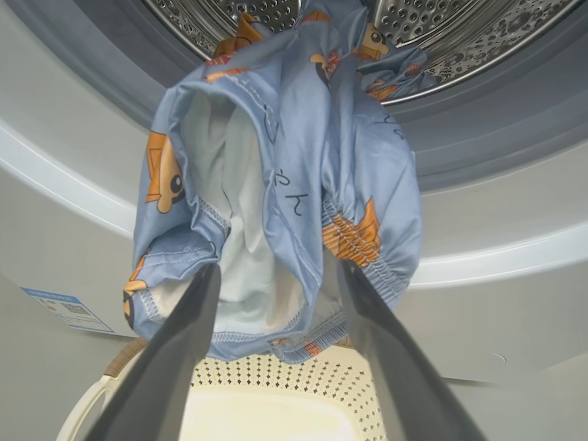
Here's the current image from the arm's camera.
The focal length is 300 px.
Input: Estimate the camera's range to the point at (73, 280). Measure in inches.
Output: Roughly 10.3in.
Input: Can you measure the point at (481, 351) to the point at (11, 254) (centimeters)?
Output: It comes to 45.1cm.
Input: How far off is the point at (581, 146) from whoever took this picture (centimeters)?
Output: 15.1cm or so.
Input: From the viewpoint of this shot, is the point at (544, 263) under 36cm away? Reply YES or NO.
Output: YES
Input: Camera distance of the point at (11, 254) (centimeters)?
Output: About 23.4cm.
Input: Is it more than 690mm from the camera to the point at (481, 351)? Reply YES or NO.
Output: NO
